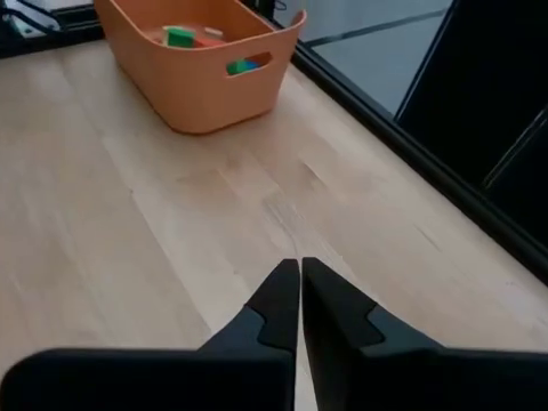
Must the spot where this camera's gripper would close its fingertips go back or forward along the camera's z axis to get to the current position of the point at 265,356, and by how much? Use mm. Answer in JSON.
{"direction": "back", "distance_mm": 75}

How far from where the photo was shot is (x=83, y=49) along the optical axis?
1.720 ft

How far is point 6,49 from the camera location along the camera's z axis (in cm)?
48.4

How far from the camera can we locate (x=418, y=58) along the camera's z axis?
93.23 inches

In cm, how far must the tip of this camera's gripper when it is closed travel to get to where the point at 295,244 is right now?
25.2

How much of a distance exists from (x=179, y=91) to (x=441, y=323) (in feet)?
1.099

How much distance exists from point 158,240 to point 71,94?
0.847ft

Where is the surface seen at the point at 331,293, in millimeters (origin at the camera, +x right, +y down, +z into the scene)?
(12, 19, 78)

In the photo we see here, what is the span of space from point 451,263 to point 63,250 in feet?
1.211

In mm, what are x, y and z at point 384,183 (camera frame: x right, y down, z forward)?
(127, -26, 428)

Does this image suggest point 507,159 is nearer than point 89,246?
No

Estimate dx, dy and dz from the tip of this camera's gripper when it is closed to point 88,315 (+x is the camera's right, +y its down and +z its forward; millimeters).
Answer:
(-157, 70, 182)

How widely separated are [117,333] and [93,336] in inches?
0.72

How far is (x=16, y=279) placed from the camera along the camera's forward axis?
302 mm

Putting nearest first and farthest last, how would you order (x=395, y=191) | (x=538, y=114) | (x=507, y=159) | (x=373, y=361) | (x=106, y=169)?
(x=373, y=361), (x=106, y=169), (x=395, y=191), (x=538, y=114), (x=507, y=159)

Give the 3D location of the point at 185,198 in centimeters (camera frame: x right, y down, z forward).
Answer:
(-9.2, -0.8, 37.9)

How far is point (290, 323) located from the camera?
0.066 metres

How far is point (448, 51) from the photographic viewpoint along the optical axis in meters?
1.436

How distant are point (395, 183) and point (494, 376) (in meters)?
0.414

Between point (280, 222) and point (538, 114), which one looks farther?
point (538, 114)

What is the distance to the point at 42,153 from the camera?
0.392 meters

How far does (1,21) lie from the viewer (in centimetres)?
46.6

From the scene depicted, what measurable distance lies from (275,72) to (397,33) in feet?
8.273

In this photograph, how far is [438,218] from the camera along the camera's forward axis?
40.4cm

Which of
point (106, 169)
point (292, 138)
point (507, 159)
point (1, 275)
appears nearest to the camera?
point (1, 275)

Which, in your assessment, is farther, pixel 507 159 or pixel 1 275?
pixel 507 159

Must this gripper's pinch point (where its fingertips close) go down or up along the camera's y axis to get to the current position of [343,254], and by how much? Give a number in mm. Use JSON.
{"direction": "down", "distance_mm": 28}
